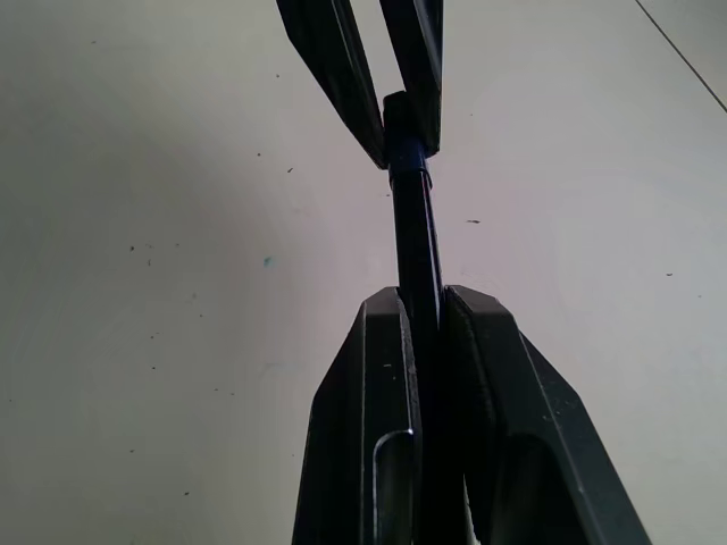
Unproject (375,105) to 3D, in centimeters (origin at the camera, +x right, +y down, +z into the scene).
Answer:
(0.5, -4.2, 11.3)

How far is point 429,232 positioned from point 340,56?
0.044 m

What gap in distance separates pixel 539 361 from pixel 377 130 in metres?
0.070

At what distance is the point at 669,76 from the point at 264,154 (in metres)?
0.211

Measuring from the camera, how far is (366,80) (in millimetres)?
109

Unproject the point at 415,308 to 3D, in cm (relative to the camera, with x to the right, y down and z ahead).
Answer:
(1.1, 0.7, 8.9)

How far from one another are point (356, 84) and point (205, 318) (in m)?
0.106

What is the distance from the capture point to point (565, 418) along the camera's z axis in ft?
0.198

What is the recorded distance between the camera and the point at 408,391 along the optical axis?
6.2 centimetres

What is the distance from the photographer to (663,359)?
167 mm

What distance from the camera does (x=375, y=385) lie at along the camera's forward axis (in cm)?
6.3

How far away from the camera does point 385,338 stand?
7.0 centimetres

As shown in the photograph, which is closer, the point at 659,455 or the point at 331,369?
the point at 331,369

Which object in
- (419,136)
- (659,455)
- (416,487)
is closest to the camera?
(416,487)

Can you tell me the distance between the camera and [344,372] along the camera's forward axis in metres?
0.068

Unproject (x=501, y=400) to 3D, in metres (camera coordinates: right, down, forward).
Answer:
(0.019, 0.017, 0.061)

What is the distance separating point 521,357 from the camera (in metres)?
0.067

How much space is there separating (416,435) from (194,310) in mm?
133

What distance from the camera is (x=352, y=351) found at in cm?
7.1

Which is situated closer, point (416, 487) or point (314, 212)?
point (416, 487)

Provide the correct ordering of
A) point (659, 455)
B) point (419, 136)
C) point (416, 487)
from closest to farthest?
point (416, 487), point (419, 136), point (659, 455)

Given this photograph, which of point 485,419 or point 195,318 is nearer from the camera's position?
point 485,419
